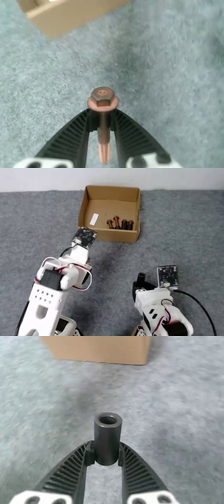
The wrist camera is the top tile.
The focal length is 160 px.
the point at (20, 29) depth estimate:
8.3 in
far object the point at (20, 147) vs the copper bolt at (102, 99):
The point at (20, 147)
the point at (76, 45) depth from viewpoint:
8.5 in
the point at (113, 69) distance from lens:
8.7 in
